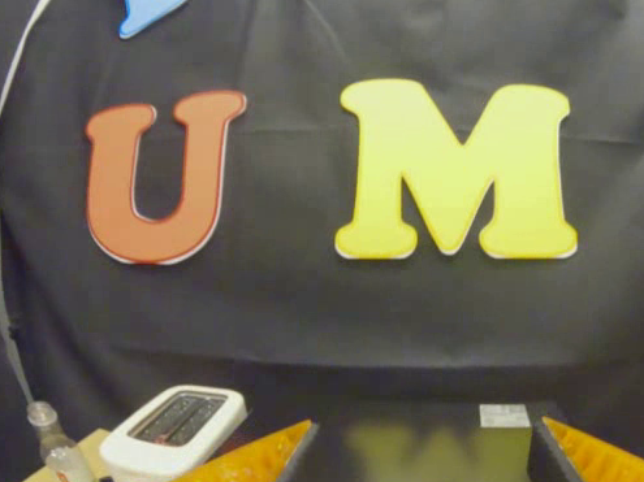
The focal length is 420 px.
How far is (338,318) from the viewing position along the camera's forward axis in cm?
60.2

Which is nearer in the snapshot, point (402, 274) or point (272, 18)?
point (402, 274)

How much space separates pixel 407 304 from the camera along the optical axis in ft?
1.917

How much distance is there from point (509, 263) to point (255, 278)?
1.236 feet

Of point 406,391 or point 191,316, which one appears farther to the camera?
point 191,316

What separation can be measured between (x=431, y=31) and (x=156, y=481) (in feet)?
2.587

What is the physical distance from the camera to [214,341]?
2.074 ft

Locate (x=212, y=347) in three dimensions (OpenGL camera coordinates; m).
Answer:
(-0.181, -0.186, -0.632)

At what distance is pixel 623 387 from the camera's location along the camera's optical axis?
496mm

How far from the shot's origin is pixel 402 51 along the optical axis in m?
0.609

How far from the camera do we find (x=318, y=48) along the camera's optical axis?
2.086 ft

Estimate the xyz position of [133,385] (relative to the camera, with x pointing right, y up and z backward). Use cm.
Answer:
(-35.4, -27.6, -64.9)

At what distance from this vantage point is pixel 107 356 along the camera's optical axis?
0.660 meters

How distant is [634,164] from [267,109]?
0.594 metres

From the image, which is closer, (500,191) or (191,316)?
(500,191)

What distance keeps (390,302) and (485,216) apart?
0.200 metres

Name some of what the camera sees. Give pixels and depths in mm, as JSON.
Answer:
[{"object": "white label", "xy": [504, 416], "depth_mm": 355}]

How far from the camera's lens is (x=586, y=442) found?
10.0 cm
